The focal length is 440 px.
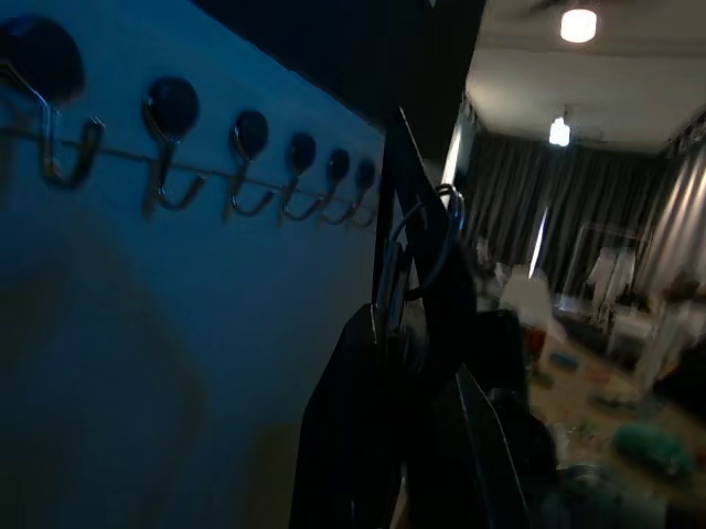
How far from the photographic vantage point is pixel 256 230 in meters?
0.232

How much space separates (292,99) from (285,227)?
7.0 centimetres

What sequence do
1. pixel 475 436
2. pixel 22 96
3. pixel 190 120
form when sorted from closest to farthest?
pixel 475 436 < pixel 22 96 < pixel 190 120

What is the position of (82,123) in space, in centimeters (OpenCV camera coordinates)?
(-8.6, -4.5, 13.9)

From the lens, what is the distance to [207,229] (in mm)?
201

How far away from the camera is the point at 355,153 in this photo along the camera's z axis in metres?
0.316

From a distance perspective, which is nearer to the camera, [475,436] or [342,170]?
[475,436]

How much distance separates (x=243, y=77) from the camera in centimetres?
20.0

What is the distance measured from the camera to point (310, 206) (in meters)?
0.274

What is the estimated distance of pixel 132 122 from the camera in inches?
6.11

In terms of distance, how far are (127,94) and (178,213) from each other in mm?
50

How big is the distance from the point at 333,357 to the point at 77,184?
11.6 cm

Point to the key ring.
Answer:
(437, 238)

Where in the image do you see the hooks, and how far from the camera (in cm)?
[248, 150], 21.3 cm

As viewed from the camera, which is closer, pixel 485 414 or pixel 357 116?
pixel 485 414

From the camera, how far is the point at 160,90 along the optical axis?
0.161 m

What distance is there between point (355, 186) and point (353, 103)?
0.058m

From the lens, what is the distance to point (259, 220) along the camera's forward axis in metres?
0.233

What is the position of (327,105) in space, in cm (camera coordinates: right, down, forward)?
(-1.6, -9.8, 27.0)
